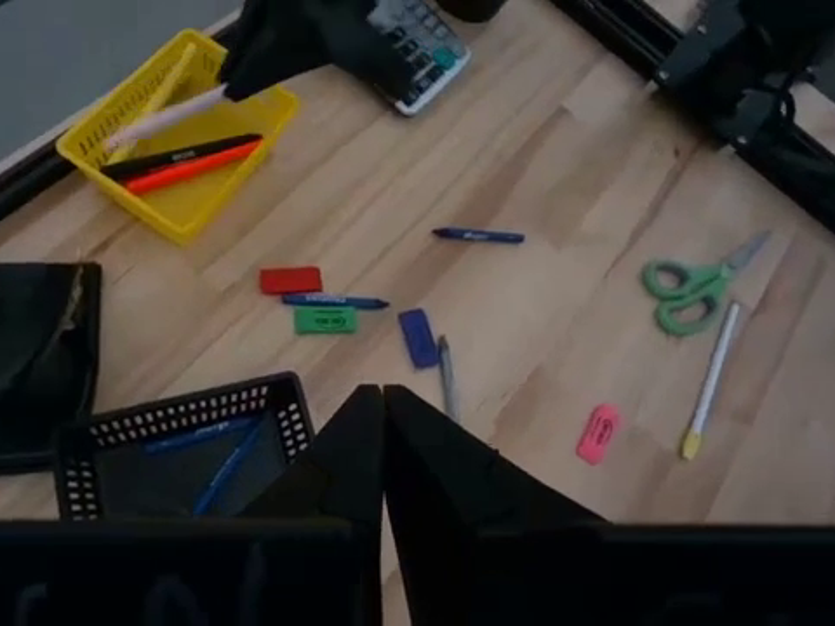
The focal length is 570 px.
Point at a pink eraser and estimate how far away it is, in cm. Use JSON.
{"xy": [601, 428], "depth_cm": 46.7}
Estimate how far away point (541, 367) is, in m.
0.479
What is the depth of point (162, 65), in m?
0.436
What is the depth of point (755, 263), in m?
0.573
